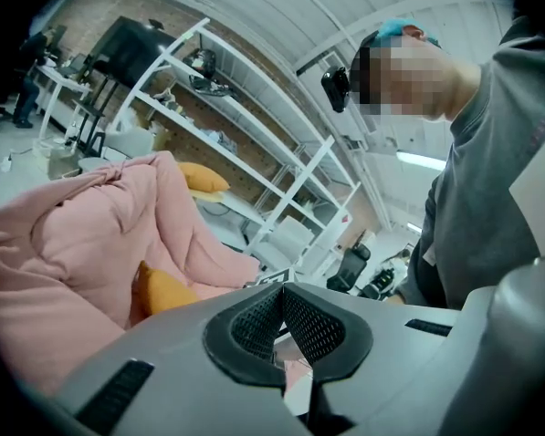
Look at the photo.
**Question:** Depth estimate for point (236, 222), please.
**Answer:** Approximately 2.21 metres.

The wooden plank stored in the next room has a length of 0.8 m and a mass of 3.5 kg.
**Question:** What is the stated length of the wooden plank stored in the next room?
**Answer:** 0.8 m

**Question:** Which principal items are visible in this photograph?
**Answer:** The photograph shows a pink blanket, yellow cushions, a white shelving rack, a dark screen, a person, and a gripper.

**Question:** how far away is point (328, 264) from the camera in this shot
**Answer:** Approximately 2.96 metres.

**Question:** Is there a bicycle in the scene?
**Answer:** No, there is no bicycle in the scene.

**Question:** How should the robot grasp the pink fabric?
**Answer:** It should pinch a raised fold gently and lift slowly to avoid snagging or dragging the fabric.

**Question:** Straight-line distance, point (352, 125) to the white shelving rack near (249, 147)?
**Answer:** Approximately 1.65 metres.

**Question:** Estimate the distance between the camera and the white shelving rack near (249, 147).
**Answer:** Approximately 1.87 metres.

